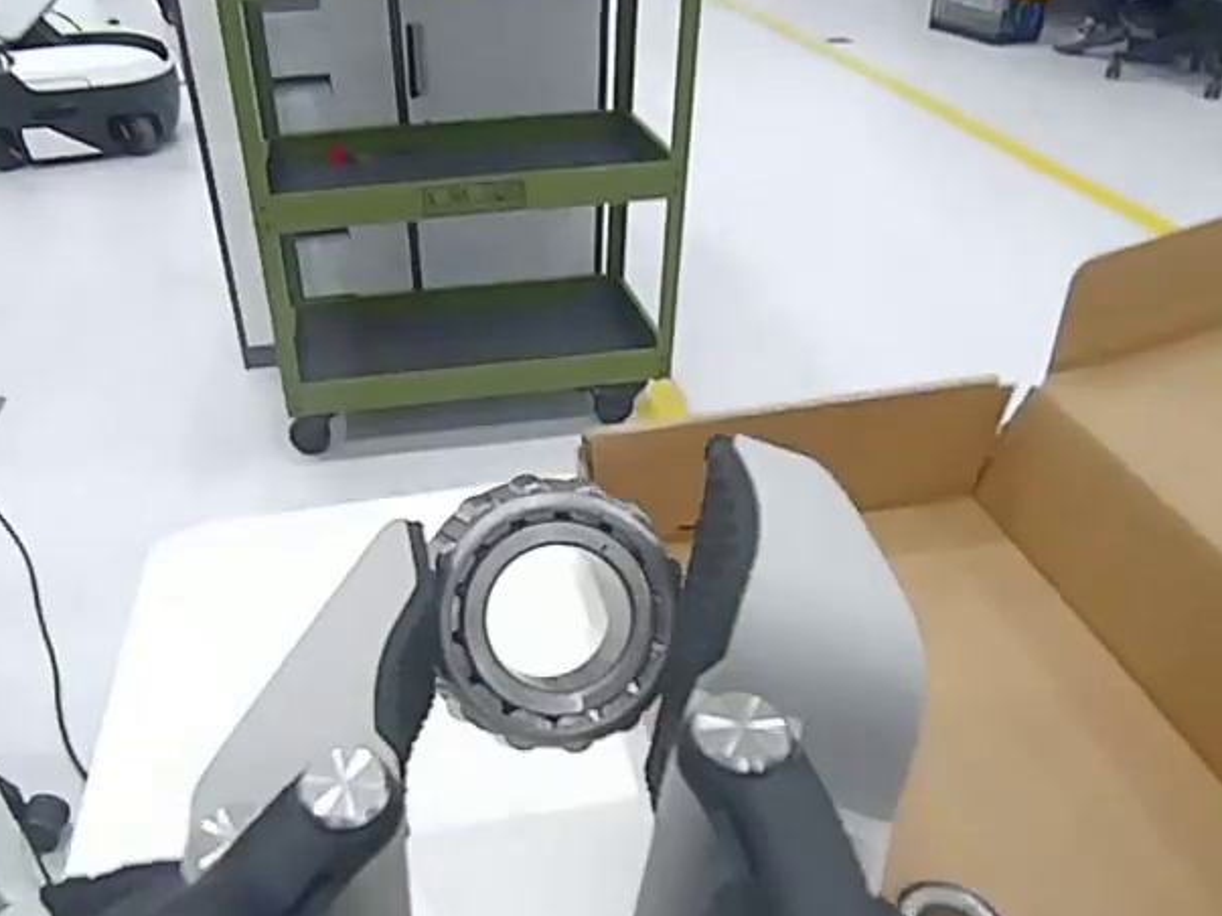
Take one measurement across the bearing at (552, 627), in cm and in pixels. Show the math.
True size ~ 3.3 cm
Opposite edges: (548, 745), (558, 480)
Size in the image = sqrt((558 - 548)**2 + (745 - 480)**2) = 265 px
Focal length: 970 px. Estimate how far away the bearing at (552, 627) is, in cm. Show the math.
Distance from the camera = focal length * true size / size in the image = 970 * 3.3 / 265 = 12.1 cm
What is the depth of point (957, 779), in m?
0.355
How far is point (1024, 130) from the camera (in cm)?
268.8
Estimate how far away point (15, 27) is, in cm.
293.9
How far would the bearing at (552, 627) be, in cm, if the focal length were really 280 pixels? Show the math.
Distance from the camera = focal length * true size / size in the image = 280 * 3.3 / 265 = 3.5 cm
